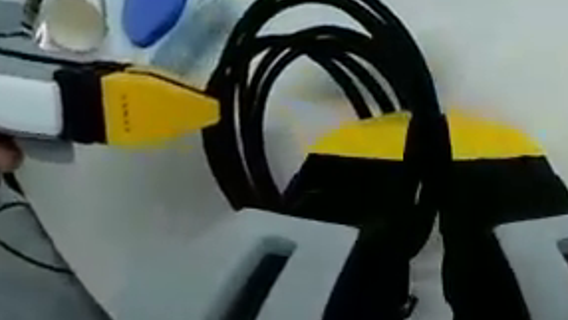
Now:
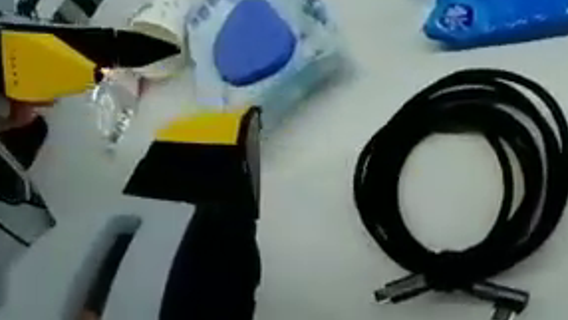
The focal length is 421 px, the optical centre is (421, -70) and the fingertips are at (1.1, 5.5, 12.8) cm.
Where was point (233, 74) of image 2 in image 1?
[137, 36]
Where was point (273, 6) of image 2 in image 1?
out of view
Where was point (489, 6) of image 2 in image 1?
out of view
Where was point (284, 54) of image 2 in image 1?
[178, 7]
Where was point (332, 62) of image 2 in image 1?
[213, 12]
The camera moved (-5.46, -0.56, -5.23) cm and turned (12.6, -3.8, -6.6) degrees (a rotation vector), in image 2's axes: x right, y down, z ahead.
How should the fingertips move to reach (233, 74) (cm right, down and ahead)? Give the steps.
Match in image 1: (137, 36)
Lens distortion: too large to triangulate
Depth by eye ≈ 29.9 cm
Right of the camera ≈ -15.1 cm
Down from the camera ≈ 11.5 cm
Offset = (right, down, depth) - fingertips = (-15.1, 11.5, 29.9) - (1.1, 5.5, 12.8) = (-16.2, 6.0, 17.1) cm
Would closing now pinch that exact spot? no
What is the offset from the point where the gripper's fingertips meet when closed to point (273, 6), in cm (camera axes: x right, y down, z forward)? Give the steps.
Match in image 1: out of view, so can't triangulate
Depth by eye ≈ 35.1 cm
Right of the camera ≈ -13.1 cm
Down from the camera ≈ 6.7 cm
Offset = (right, down, depth) - fingertips = (-13.1, 6.7, 35.1) - (1.1, 5.5, 12.8) = (-14.2, 1.2, 22.3) cm
Would closing now pinch that exact spot? no
